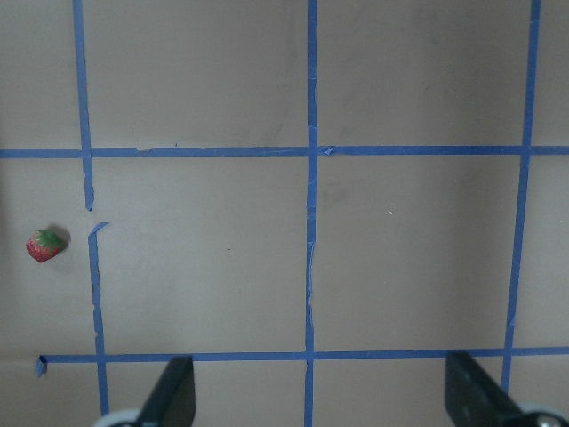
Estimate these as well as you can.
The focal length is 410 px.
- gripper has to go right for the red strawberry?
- No.
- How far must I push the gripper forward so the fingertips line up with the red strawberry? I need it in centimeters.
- 27.2 centimetres.
